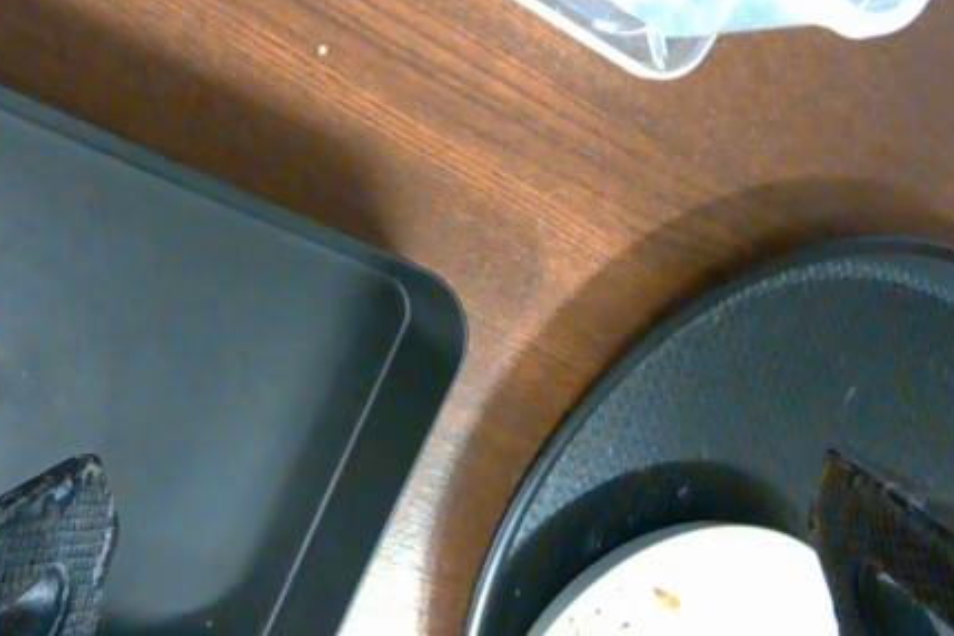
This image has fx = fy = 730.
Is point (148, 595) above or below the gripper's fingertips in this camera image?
Below
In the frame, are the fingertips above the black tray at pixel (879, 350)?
No
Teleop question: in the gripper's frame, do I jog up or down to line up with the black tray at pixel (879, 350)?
Down
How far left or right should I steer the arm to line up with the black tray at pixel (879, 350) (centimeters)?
Right 19.3 cm
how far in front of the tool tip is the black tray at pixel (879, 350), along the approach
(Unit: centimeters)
20.9 cm
